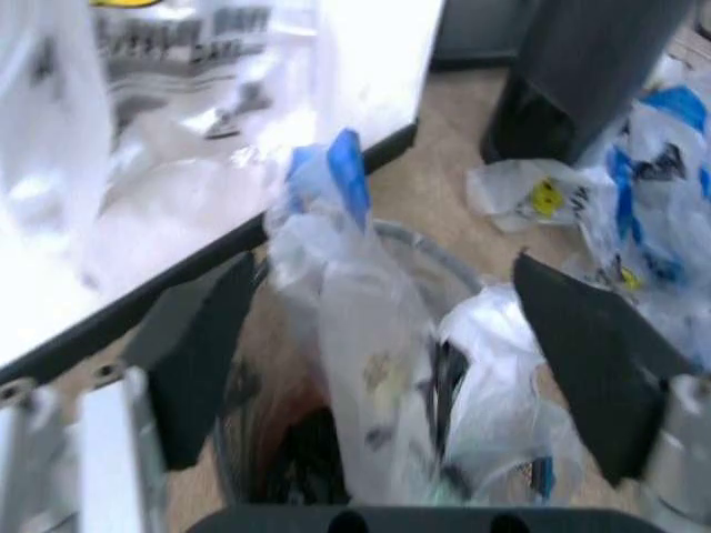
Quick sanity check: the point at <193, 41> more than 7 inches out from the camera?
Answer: Yes.
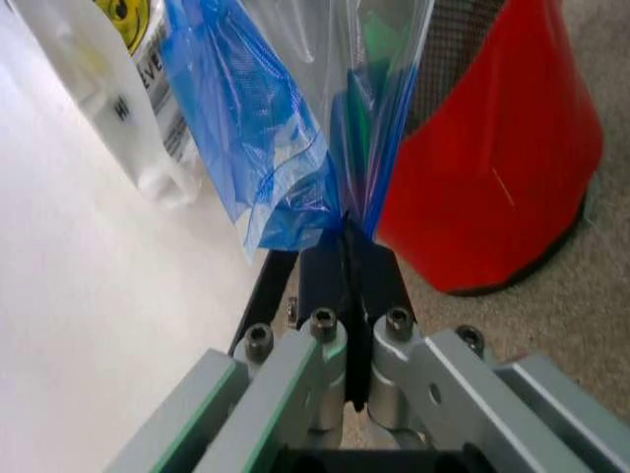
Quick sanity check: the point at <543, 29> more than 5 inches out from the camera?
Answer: Yes.
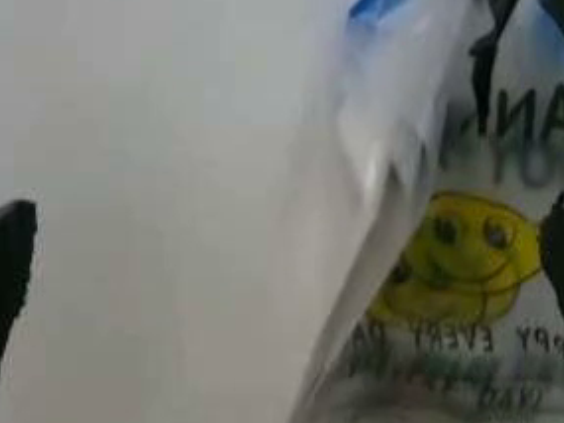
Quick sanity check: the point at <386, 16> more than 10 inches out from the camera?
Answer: Yes.
